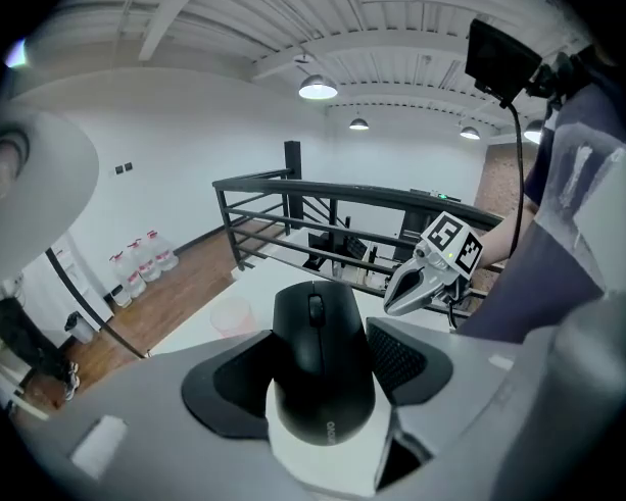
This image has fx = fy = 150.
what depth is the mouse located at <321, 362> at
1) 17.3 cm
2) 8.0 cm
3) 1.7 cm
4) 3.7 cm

2

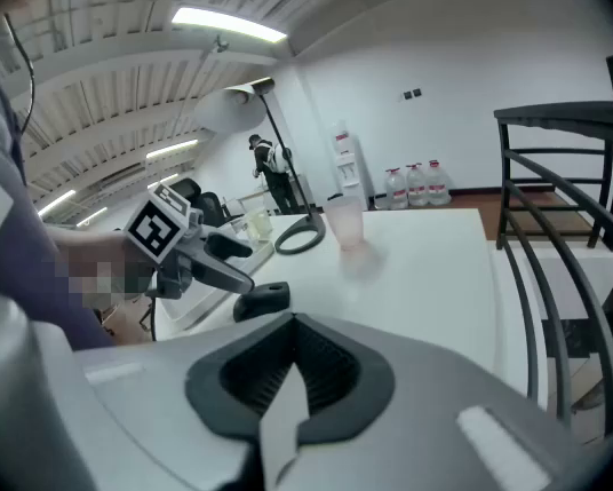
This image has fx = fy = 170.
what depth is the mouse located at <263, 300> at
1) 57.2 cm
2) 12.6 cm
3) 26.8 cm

3

